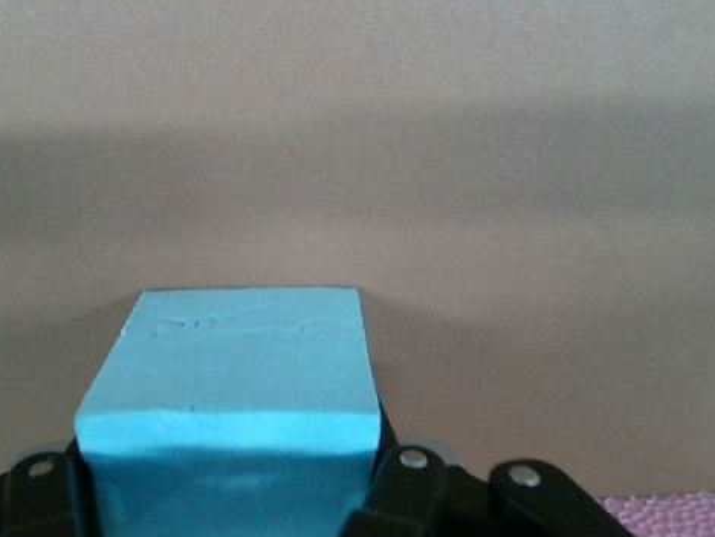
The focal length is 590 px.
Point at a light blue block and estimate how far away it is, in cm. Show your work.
Location: (229, 418)
Opposite edges: (75, 418), (379, 418)
Span in pixels = 379 - 75 = 304 px
True span ≈ 5.7 cm
Distance from the camera = focal length × true span / span in pixels = 590 × 5.7 / 304 = 11.1 cm
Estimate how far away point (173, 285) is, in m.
0.171
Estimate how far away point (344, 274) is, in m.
0.169
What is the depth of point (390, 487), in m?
0.103
